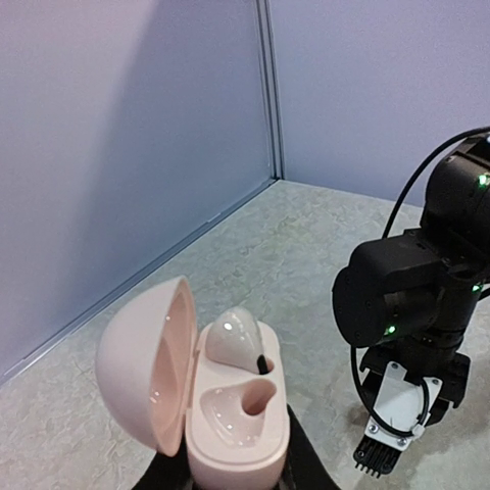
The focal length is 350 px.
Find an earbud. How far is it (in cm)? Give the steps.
Location: (233, 344)
Edges: (205, 349), (260, 338)
Size in the image = √((260 - 205)² + (349 - 338)²) = 56 px
True size ≈ 1.3 cm
Distance = focal length · true size / size in the image = 350 · 1.3 / 56 = 8.1 cm
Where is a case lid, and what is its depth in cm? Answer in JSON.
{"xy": [145, 354], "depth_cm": 5.9}
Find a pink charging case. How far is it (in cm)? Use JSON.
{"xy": [165, 392], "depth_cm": 6.5}
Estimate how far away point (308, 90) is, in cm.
80.3
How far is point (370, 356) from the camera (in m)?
0.29
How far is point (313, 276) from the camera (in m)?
0.56
